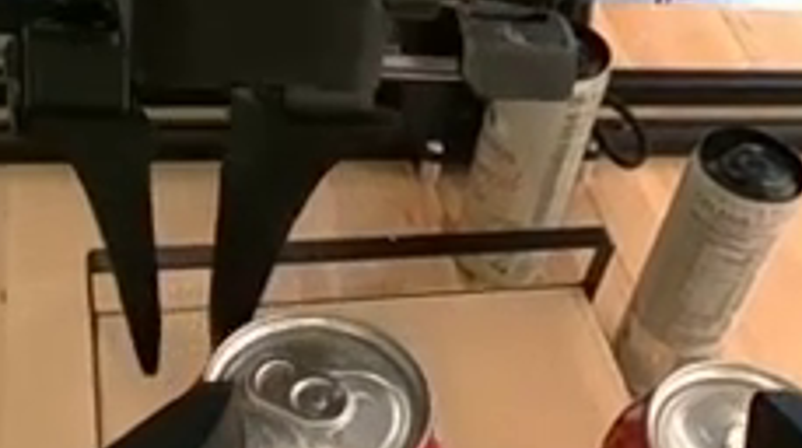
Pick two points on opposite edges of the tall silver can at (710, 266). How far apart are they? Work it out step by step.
Real size ≈ 5.2 cm
Edge pixels: (657, 240), (751, 287)
Size in pixels = √((751 - 657)² + (287 - 240)²) = 105 px
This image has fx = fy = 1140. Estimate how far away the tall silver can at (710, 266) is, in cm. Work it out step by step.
Depth = focal length · real size / size in pixels = 1140 · 5.2 / 105 = 56.5 cm
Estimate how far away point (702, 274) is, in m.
0.566
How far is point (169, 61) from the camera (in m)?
0.204
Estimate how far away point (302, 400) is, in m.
0.261
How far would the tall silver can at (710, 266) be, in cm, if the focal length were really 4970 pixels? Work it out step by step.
Depth = focal length · real size / size in pixels = 4970 · 5.2 / 105 = 246.1 cm
